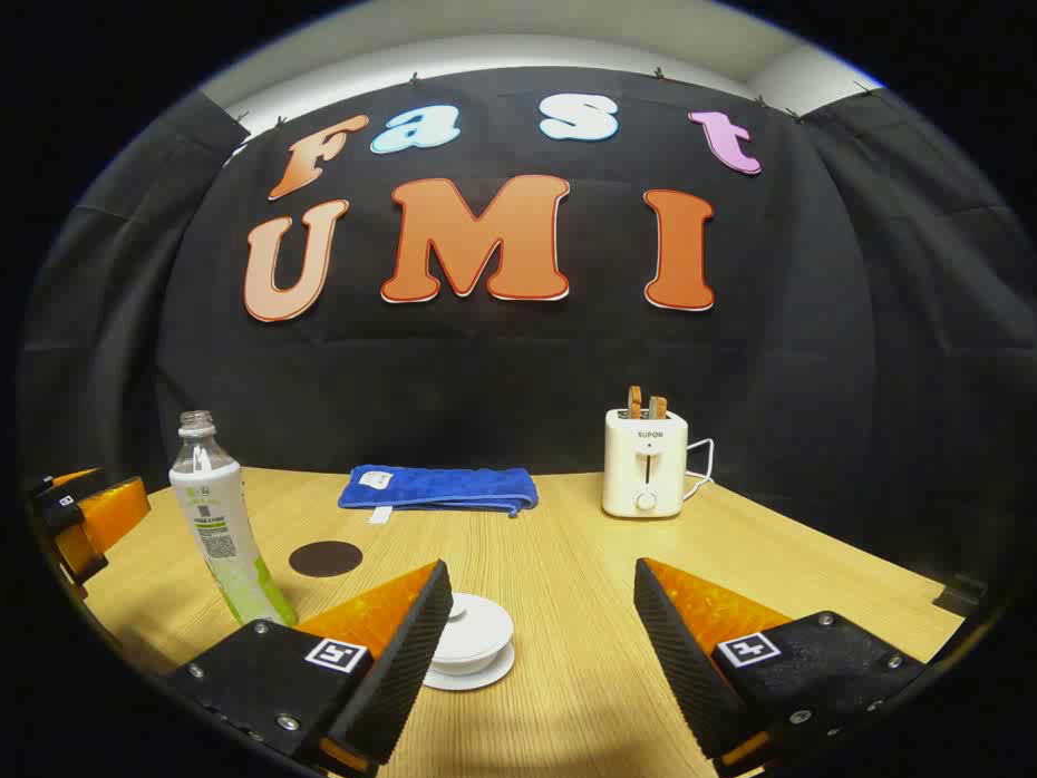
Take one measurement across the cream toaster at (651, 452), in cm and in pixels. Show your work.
Physical size: about 12.1 cm
Edge pixels: (604, 451), (687, 454)
Apparent size = sqrt((687 - 604)^2 + (454 - 451)^2) = 83 px
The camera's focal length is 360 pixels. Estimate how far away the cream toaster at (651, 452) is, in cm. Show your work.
Distance from the camera = focal length * physical size / apparent size = 360 * 12.1 / 83 = 52.5 cm
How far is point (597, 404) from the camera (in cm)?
69.7
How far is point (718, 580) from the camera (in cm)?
29.7
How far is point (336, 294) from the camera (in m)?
0.601
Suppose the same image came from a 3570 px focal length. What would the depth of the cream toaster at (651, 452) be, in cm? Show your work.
Distance from the camera = focal length * physical size / apparent size = 3570 * 12.1 / 83 = 520.4 cm
